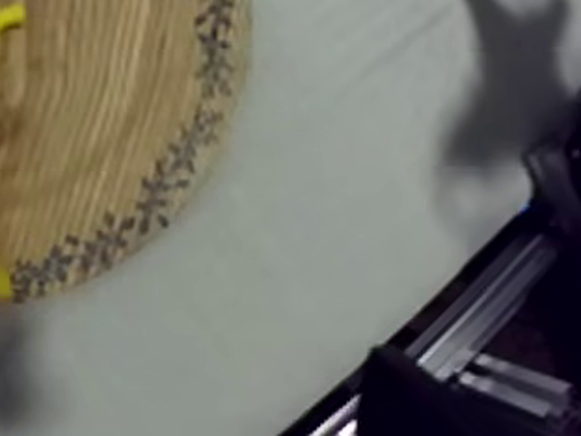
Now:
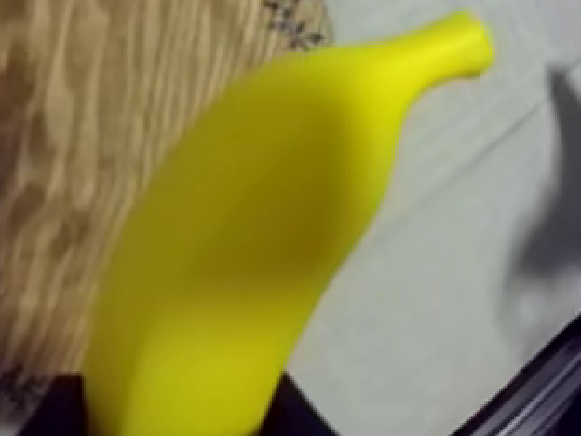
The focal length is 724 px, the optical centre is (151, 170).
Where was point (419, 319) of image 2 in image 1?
[352, 207]
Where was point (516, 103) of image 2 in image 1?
[429, 3]
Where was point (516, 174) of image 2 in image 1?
[436, 68]
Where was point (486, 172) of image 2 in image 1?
[404, 65]
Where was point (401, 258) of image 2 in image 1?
[325, 146]
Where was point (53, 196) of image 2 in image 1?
out of view
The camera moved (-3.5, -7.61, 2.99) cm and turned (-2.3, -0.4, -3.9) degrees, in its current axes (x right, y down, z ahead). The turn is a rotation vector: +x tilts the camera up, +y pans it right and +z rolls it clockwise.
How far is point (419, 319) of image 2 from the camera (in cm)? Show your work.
In image 1: (352, 207)
Lens distortion: too large to triangulate
Depth ≈ 40.8 cm
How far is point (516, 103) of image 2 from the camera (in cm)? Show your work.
In image 1: (429, 3)
Lens distortion: too large to triangulate
Depth ≈ 42.1 cm
